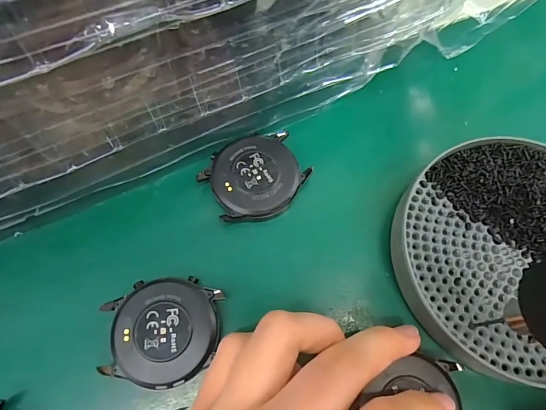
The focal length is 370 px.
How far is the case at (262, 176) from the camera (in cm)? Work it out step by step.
Edge pixels: (228, 222), (312, 167)
True size ≈ 5.1 cm
Size in pixels = sqrt((312 - 228)^2 + (222 - 167)^2) = 100 px
Distance from the camera = focal length * true size / size in pixels = 370 * 5.1 / 100 = 18.9 cm
